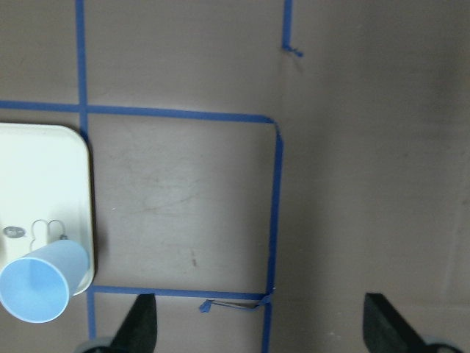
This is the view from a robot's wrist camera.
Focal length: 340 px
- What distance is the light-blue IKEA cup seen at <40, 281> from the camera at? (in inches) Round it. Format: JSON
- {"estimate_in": 15}
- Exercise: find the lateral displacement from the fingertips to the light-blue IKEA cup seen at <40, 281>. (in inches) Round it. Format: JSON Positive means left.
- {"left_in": 9}
